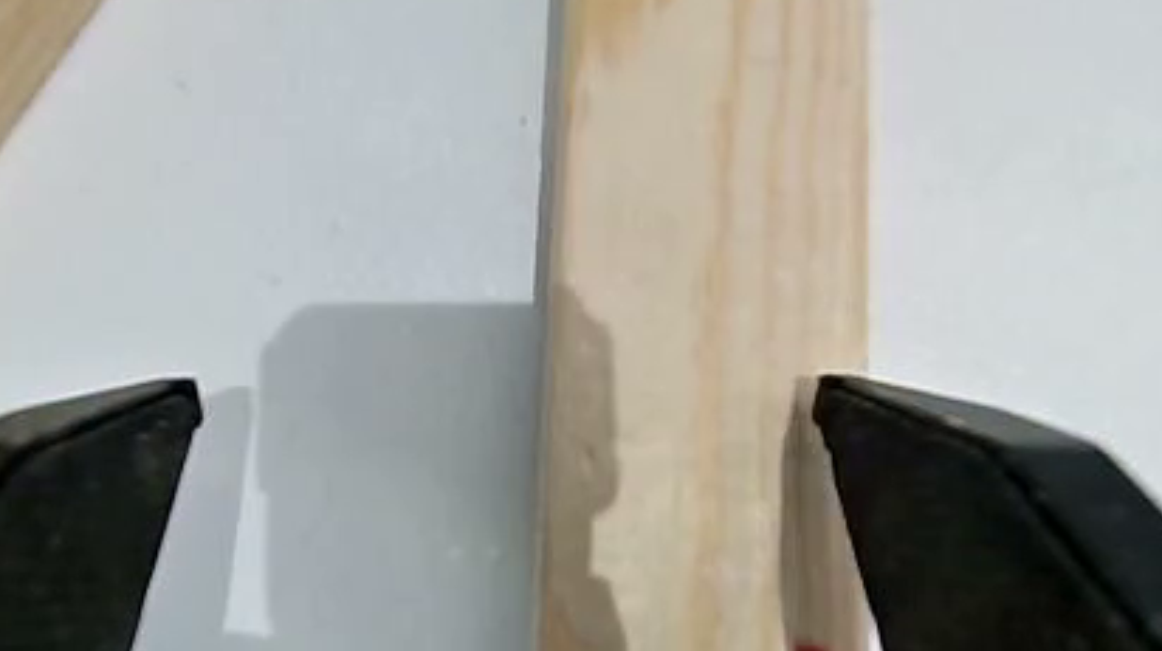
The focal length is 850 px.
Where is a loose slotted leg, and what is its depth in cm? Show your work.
Location: (709, 325)
Opposite edges: (542, 294), (866, 297)
Span in the image = √((866 - 542)² + (297 - 294)²) = 324 px
Physical span ≈ 3.9 cm
Distance from the camera = focal length × physical span / span in the image = 850 × 3.9 / 324 = 10.2 cm
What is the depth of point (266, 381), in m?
0.12
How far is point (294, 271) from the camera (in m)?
0.12
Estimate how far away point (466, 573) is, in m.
0.12
